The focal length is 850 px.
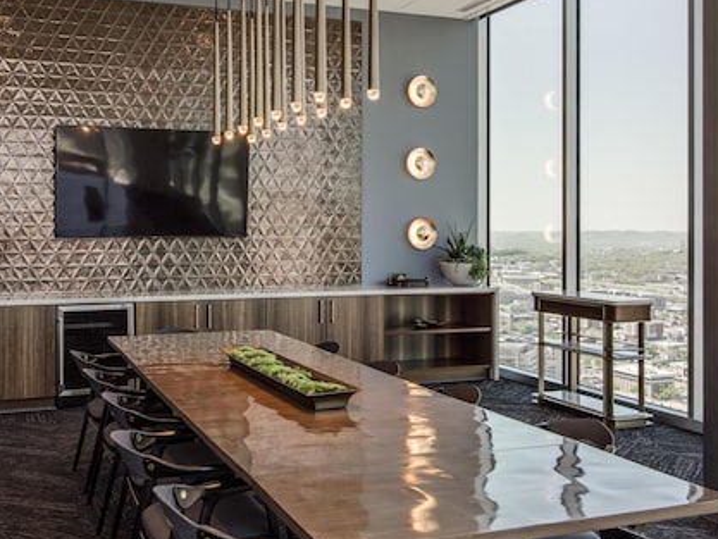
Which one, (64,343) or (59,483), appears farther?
(64,343)

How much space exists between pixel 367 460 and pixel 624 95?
17.4ft

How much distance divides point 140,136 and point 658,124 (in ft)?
14.1

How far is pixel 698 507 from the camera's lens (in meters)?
2.18

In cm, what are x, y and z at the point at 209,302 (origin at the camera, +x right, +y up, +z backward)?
(-125, -27, -710)

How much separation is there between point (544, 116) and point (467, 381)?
8.49ft

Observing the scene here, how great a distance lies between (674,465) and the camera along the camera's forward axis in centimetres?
530

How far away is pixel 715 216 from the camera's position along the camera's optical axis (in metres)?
4.30

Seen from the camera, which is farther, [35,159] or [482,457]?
[35,159]

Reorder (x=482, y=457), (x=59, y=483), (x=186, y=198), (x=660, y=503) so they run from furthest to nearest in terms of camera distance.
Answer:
1. (x=186, y=198)
2. (x=59, y=483)
3. (x=482, y=457)
4. (x=660, y=503)

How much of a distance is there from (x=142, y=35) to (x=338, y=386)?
202 inches

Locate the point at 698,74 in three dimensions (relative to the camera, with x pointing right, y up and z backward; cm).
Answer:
(245, 141, -628)

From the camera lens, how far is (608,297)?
21.8ft

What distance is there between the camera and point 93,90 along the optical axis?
734cm

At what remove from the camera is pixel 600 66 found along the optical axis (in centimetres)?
729

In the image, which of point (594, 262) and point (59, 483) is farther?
point (594, 262)

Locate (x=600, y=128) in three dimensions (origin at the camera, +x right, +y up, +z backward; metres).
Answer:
(2.03, 1.19, -7.29)

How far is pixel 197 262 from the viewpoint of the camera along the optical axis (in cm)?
774

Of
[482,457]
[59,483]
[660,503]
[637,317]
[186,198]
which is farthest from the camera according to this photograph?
[186,198]

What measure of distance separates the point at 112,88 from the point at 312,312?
2622 millimetres

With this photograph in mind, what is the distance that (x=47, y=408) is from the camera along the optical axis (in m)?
6.82

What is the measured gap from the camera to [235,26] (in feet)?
25.1

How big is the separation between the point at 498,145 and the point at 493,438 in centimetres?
622
